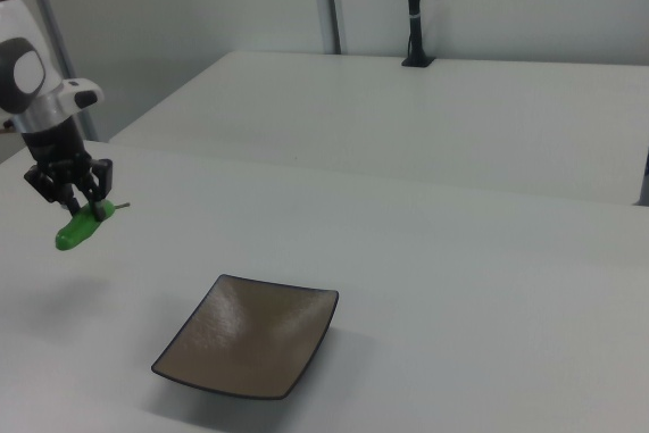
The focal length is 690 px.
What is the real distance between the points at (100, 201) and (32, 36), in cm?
27.4
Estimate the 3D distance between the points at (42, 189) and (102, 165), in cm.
11.5
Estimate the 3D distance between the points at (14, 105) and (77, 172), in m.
0.195
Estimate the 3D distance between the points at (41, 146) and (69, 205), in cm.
12.7
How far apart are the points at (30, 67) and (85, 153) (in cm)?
18.5
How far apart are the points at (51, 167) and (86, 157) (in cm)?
5.6
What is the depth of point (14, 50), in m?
0.858
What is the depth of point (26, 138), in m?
0.985
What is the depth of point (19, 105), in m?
0.867
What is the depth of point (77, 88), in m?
0.988
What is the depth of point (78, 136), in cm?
102.2
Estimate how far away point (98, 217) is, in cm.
108.6
